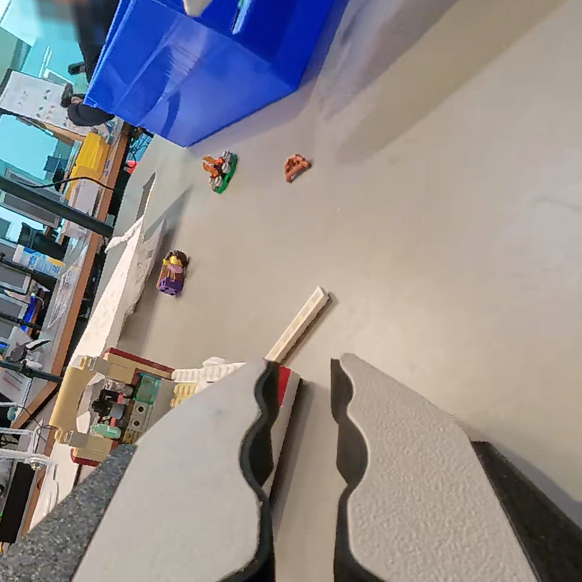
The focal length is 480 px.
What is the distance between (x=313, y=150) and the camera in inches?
11.60

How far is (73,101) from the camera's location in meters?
2.647

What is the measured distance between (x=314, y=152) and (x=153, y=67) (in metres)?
0.172

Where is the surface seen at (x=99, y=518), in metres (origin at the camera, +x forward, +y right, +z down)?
(0.073, -0.031, 0.037)

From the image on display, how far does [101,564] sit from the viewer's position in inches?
2.54

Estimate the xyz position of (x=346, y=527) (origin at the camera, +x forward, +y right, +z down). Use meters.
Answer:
(0.070, 0.009, 0.037)

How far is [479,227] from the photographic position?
6.35 inches

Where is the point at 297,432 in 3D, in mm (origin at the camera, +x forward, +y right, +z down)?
(195, 3, 60)

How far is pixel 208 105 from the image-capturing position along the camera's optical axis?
434 mm

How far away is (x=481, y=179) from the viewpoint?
0.560ft

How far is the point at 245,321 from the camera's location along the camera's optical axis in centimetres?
28.0

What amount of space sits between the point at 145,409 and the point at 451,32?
0.227 meters

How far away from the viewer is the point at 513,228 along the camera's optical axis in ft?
0.492

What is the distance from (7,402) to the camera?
6.604 feet
